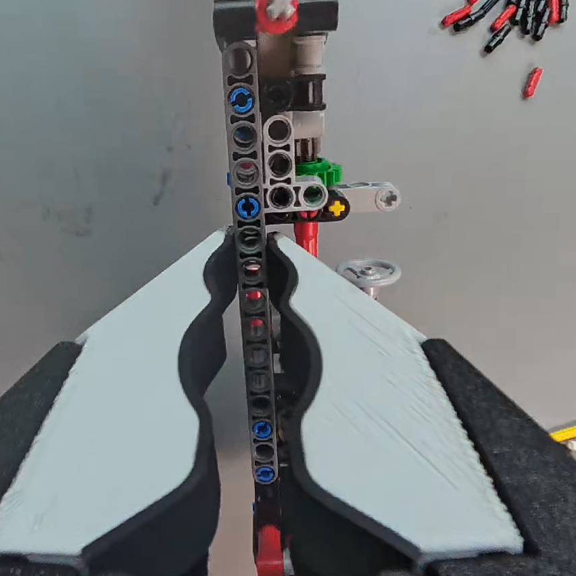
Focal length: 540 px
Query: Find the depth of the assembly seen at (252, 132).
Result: 12.8 centimeters
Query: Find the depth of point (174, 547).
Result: 6.9 centimeters
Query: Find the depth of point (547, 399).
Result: 29.6 centimeters
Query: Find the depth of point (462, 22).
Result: 27.8 centimeters
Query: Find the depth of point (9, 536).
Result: 6.3 centimeters
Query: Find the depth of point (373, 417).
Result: 8.2 centimeters
